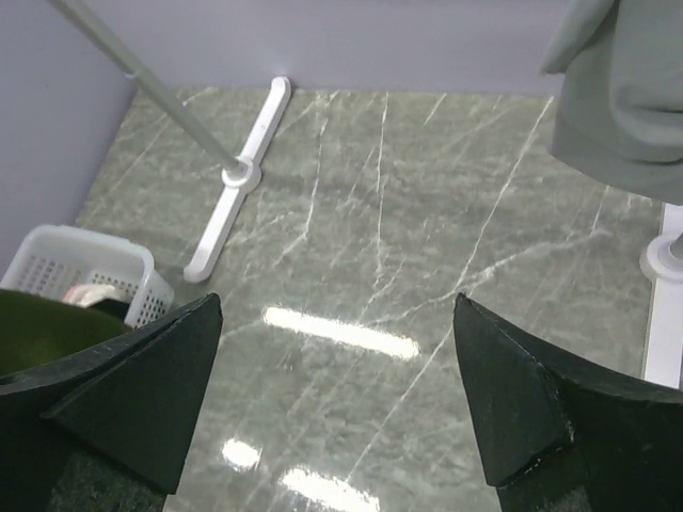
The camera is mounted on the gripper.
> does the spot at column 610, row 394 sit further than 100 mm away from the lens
No
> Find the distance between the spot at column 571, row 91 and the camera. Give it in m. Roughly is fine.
0.28
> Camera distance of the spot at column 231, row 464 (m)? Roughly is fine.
0.54
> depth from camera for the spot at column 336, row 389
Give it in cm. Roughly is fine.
53
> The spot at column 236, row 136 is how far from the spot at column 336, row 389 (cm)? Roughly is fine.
47
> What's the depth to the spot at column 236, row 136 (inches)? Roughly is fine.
29
